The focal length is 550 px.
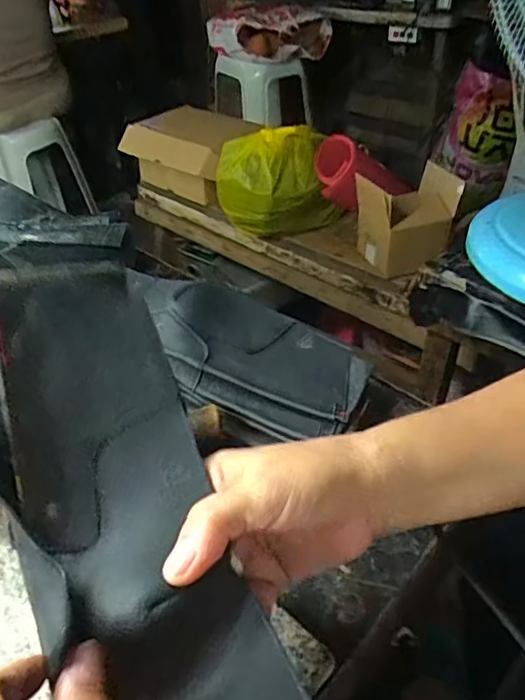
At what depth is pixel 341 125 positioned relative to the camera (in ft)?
8.532

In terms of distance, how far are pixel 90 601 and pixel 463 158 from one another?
2032 millimetres

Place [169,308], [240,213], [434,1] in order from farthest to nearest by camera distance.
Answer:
[434,1] > [240,213] > [169,308]

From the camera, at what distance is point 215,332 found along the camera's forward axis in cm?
45.2

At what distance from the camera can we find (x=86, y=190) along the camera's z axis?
1957mm

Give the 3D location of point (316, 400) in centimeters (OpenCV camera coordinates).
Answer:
(4.1, 3.8, 42.2)

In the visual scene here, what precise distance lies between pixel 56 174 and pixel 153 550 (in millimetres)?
1997

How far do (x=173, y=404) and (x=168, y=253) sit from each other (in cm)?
136.1

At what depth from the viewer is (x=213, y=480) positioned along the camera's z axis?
26.7cm

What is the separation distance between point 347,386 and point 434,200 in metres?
0.677

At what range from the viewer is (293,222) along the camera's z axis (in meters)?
1.181

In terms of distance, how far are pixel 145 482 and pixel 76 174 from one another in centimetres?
188.3

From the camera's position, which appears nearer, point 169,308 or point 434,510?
point 434,510

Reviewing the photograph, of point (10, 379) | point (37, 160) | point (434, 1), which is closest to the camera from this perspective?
point (10, 379)

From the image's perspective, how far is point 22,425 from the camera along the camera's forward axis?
0.258 meters

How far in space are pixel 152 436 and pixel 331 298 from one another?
0.911 metres

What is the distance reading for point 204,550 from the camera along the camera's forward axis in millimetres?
229

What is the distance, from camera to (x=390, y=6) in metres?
1.949

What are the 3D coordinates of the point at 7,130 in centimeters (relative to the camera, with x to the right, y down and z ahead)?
(-80.5, -69.2, 174.9)

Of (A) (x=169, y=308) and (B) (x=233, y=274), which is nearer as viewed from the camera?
(A) (x=169, y=308)

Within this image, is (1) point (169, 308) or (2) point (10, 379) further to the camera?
(1) point (169, 308)

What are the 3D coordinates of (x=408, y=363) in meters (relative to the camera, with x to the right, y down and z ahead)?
(0.315, 0.030, 1.194)

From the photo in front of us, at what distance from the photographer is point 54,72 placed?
5.639ft
